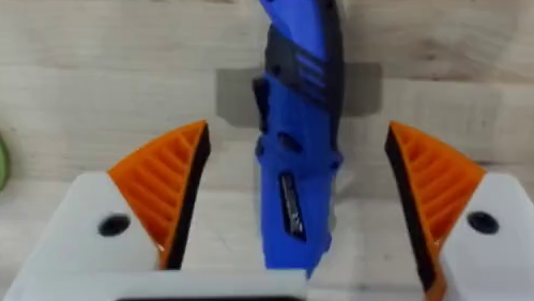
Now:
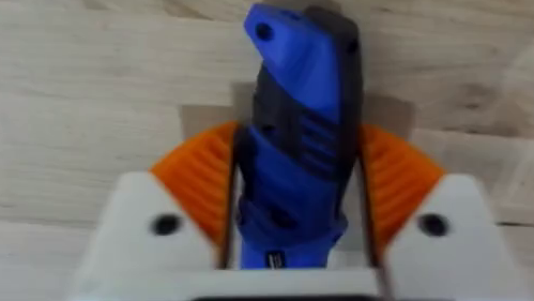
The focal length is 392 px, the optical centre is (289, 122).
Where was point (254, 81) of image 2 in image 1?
[265, 43]
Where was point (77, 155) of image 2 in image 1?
[136, 117]
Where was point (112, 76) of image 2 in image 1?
[166, 50]
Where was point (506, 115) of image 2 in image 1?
[458, 62]
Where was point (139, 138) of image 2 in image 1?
[183, 100]
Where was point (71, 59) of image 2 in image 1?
[138, 39]
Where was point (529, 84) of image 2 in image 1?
[469, 36]
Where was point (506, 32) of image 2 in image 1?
out of view
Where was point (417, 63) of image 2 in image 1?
[383, 25]
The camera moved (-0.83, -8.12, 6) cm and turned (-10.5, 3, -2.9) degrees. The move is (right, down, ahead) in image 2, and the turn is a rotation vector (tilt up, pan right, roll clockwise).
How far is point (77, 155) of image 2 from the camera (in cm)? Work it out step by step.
Same point in image 1: (136, 117)
Lens distortion: small
Corrected for the turn = (136, 117) rotated by (10.5, -3, 2.9) degrees = (111, 35)
Parallax in y = 35 - 155 = -120 px
Pixels from centre = 35 - 122 = -87 px
Depth = (focal length * move down - pixels from centre * move ahead) / parallax = (392 * (-8.12) - (-87) * 6) / (-120) = (-3183.04 - (-522)) / (-120) = -2661.04 / (-120) = 22.2 cm
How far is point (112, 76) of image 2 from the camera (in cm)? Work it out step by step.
Same point in image 1: (166, 50)
Lens distortion: small
Corrected for the turn = (166, 50) rotated by (10.5, -3, 2.9) degrees = (142, -37)
Parallax in y = -37 - 76 = -113 px
Pixels from centre = -37 - 122 = -159 px
Depth = (focal length * move down - pixels from centre * move ahead) / parallax = (392 * (-8.12) - (-159) * 6) / (-113) = (-3183.04 - (-954)) / (-113) = -2229.04 / (-113) = 19.7 cm
